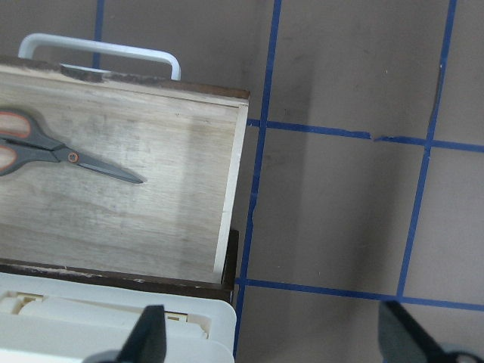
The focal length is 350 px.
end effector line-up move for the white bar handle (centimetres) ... left: 23, up: 18
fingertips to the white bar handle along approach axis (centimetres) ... 21
